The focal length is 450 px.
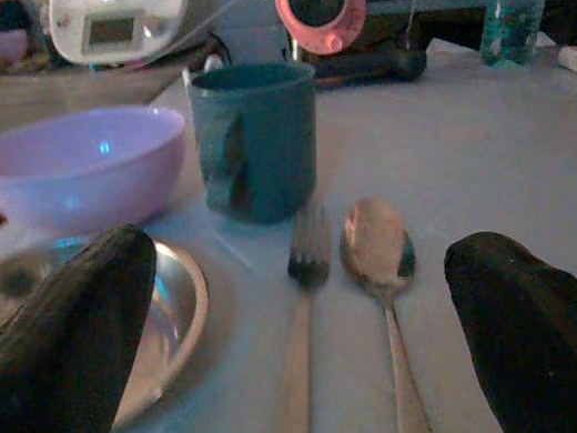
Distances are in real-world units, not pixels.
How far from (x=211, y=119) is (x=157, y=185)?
0.063 metres

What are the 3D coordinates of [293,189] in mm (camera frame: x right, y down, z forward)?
(3, -17, 276)

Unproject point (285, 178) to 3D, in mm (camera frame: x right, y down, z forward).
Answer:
(-2, -23, 268)

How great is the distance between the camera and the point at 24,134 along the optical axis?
0.314 meters

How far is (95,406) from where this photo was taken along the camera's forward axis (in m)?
0.070

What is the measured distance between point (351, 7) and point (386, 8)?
0.224 ft

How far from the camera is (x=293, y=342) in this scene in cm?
19.1

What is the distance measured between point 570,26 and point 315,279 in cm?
65.5

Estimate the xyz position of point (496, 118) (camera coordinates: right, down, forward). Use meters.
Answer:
(0.197, -0.093, 0.437)

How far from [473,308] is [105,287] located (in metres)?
0.070

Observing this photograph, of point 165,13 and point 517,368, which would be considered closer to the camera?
point 517,368

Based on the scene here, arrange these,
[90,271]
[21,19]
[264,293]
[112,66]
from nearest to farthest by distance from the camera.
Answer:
1. [90,271]
2. [264,293]
3. [112,66]
4. [21,19]

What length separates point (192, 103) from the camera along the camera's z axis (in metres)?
0.249

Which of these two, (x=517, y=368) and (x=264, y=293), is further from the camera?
(x=264, y=293)

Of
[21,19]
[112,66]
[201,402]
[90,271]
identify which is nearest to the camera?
[90,271]

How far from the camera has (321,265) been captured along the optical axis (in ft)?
0.777

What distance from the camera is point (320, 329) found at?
198mm

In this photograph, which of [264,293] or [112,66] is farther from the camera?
[112,66]

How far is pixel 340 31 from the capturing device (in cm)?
67.3

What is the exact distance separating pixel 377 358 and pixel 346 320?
0.024m

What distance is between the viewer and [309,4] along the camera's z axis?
660 mm

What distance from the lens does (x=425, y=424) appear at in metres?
0.157

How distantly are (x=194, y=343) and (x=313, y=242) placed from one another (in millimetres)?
110
